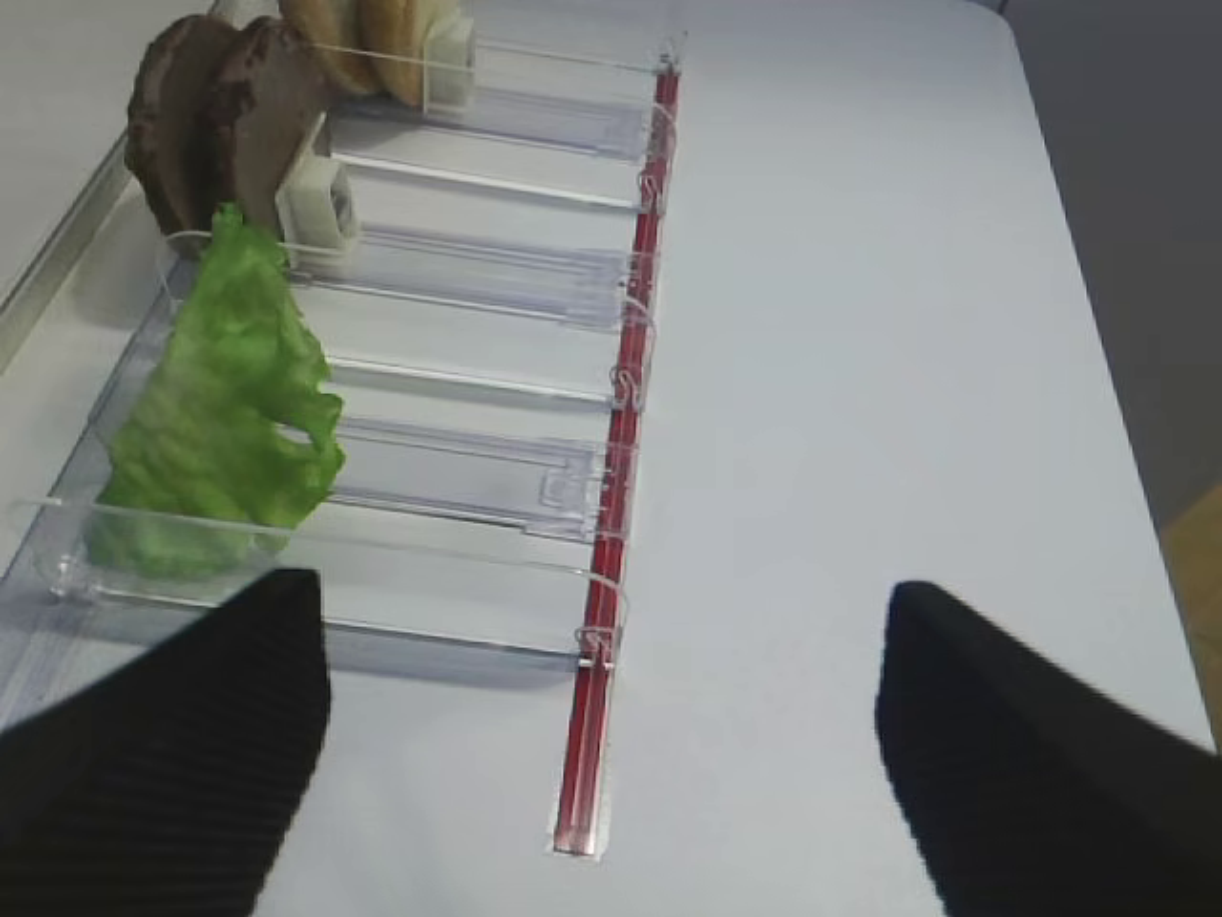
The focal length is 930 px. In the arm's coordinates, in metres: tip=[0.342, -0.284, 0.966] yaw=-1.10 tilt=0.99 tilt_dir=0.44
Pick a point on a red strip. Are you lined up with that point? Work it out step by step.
Red strip: at (623, 514)
Where the gripper would land if it went straight down: (584, 872)
Offset right in the picture ≈ 0.012 m
Offset up in the picture ≈ 0.116 m
Picture right, in the arm's axes = (cos(yaw), sin(yaw)) = (cos(-1.10), sin(-1.10)) = (0.454, -0.891)
Picture up, in the arm's axes = (-sin(yaw), cos(yaw)) = (0.891, 0.454)
Move = offset right × picture right + offset up × picture up = 0.012 × (0.454, -0.891) + 0.116 × (0.891, 0.454) = (0.109, 0.042) m
Goal = tip + move = (0.342, -0.284) + (0.109, 0.042) = (0.451, -0.242) m
Length of the move = √(0.109² + 0.042²) = 0.117 m
Lined up (within 0.02 m)? 0.117 ≥ 0.02, so no
